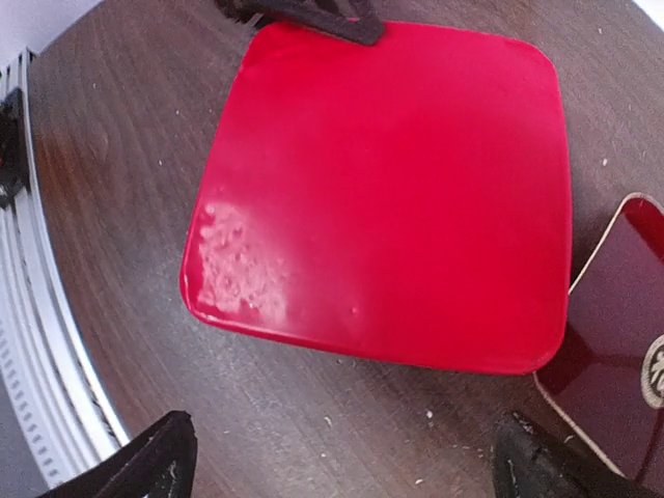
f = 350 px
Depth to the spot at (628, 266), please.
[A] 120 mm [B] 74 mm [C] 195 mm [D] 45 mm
[C] 195 mm
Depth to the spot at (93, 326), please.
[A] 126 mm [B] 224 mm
[B] 224 mm
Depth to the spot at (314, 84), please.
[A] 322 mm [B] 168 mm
[B] 168 mm
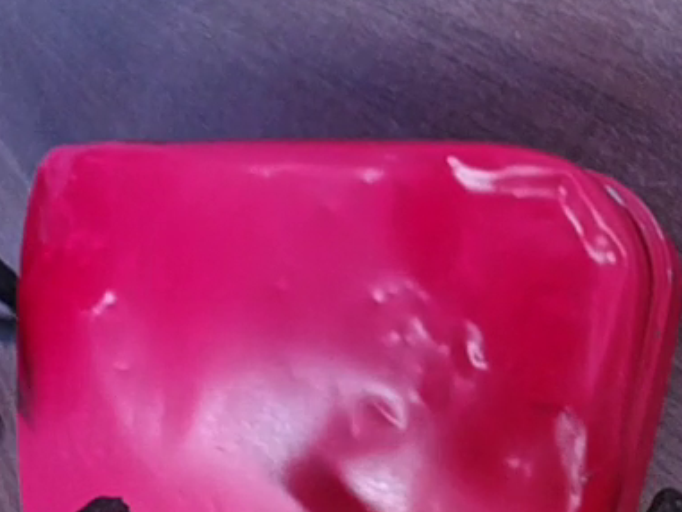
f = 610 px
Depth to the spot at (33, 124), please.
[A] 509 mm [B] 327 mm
[B] 327 mm
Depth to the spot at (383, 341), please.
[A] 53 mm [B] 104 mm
[B] 104 mm
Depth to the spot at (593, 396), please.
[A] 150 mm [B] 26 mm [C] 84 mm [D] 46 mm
[C] 84 mm
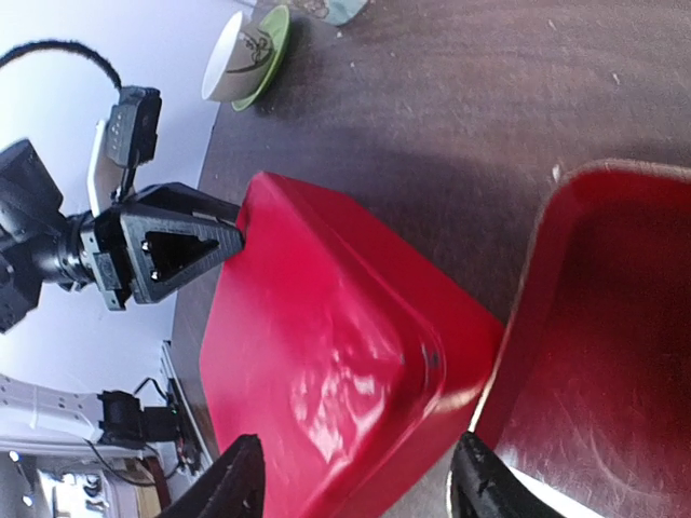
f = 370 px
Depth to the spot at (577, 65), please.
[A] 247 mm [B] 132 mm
[B] 132 mm
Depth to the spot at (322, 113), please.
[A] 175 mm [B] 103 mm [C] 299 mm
[C] 299 mm
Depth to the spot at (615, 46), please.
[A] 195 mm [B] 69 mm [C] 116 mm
[C] 116 mm
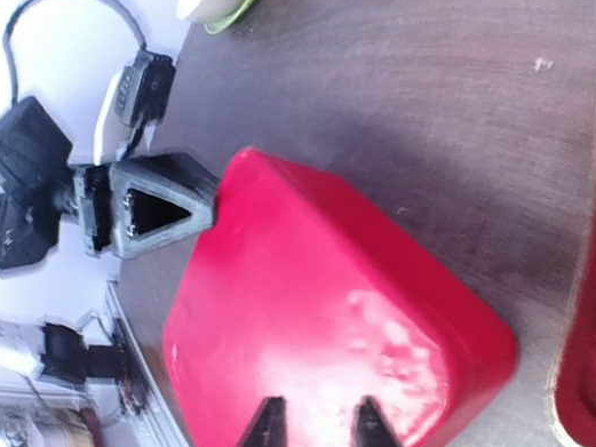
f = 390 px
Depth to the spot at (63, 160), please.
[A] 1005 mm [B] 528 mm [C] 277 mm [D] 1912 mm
[C] 277 mm
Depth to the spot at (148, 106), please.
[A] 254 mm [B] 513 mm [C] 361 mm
[A] 254 mm
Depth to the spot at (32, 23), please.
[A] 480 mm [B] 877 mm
[A] 480 mm
